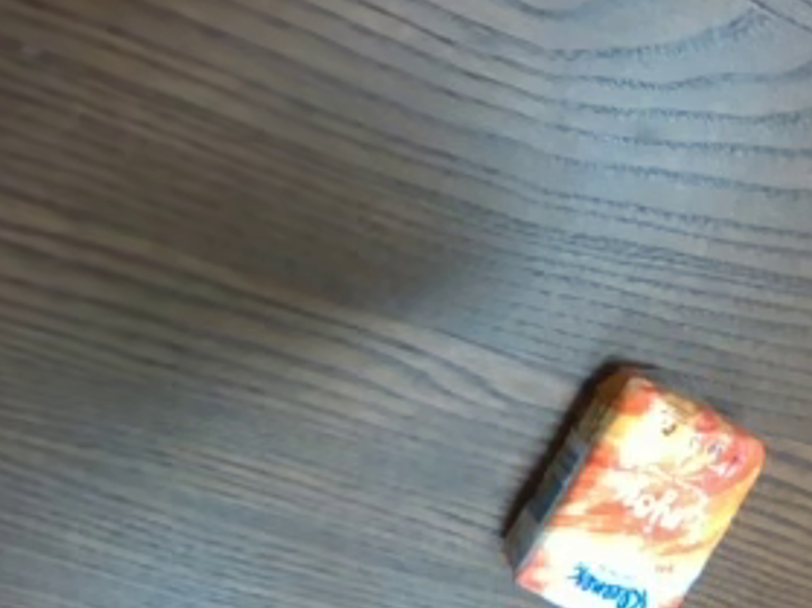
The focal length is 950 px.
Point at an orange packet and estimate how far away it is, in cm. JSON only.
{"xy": [618, 528], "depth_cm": 28.7}
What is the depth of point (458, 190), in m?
0.275
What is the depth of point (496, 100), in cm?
26.9
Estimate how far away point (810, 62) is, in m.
0.281
